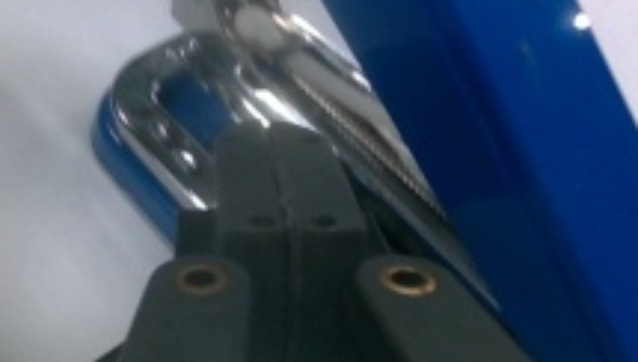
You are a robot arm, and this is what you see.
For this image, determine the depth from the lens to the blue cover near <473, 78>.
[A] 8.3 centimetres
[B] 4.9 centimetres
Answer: [A] 8.3 centimetres
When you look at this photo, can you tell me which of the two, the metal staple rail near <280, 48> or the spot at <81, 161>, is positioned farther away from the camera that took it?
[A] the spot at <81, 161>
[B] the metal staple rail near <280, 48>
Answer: [A] the spot at <81, 161>
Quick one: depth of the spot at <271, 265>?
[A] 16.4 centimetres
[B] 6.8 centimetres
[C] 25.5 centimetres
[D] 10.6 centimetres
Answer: [B] 6.8 centimetres
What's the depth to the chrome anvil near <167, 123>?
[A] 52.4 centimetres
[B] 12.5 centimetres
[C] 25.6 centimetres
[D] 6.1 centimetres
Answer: [B] 12.5 centimetres
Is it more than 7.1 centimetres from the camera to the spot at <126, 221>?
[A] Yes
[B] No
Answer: [A] Yes
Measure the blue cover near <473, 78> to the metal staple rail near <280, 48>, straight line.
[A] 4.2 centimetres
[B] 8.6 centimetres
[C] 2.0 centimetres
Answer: [A] 4.2 centimetres
